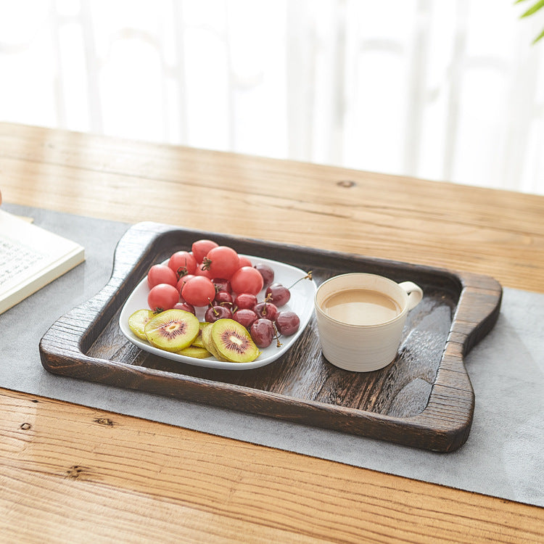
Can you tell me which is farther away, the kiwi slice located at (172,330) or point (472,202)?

point (472,202)

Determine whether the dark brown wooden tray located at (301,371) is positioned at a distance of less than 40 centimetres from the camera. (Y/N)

N

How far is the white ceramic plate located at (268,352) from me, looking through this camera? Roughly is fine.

96 centimetres

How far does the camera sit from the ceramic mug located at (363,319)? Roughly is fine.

97 centimetres

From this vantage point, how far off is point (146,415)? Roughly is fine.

92 centimetres

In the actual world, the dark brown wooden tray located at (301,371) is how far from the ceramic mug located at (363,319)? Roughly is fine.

7 centimetres

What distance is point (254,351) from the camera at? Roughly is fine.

95 centimetres

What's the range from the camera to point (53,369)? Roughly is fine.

96 centimetres

